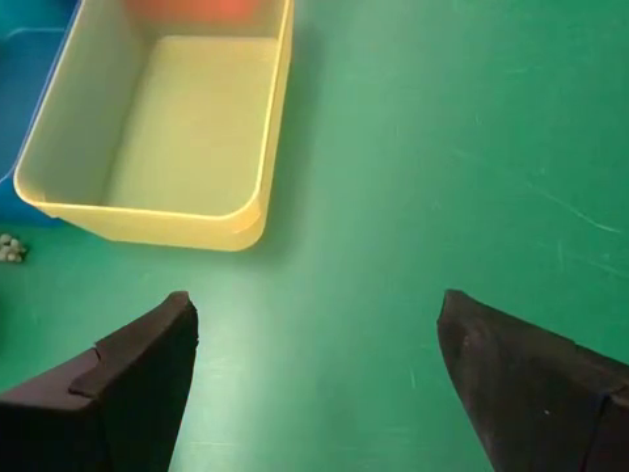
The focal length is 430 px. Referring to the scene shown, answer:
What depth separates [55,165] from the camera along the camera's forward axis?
0.23 m

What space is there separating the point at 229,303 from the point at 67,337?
0.10m

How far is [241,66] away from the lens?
32.9 centimetres

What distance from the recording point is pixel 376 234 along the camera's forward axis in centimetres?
28.4

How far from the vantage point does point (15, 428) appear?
4.0cm

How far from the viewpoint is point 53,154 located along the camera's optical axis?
23.1cm

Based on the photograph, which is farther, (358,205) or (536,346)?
(358,205)

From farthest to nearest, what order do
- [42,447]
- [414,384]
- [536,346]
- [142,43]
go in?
[142,43]
[414,384]
[536,346]
[42,447]

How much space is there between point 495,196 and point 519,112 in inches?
2.82

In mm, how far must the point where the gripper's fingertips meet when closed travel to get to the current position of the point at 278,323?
155

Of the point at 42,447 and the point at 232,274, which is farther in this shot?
the point at 232,274

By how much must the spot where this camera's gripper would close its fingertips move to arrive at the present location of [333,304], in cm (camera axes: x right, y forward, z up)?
(1.1, 15.5, -2.2)

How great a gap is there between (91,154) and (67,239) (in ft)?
0.20

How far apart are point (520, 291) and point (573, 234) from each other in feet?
0.18

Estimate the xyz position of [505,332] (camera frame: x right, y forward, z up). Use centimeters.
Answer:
(3.6, 8.3, -1.8)

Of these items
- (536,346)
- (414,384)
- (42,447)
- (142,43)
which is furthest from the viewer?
(142,43)

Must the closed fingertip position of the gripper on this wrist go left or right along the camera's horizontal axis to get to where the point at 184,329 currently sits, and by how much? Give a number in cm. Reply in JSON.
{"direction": "left", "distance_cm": 2.8}

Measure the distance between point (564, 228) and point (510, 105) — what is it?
9.8 cm

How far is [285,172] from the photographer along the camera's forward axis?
0.30m

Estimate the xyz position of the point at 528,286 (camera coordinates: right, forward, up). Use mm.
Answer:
(131, 271, -31)

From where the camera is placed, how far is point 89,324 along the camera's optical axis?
0.25 m

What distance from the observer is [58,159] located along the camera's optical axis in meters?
0.24

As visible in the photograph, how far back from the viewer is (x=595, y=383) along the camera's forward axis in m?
0.06

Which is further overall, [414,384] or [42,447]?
[414,384]

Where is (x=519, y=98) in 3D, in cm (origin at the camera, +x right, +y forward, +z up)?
(14.8, 32.2, 9.9)

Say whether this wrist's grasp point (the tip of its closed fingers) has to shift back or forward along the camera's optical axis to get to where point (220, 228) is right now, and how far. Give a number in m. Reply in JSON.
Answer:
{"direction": "forward", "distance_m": 0.109}

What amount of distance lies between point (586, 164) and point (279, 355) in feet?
0.79
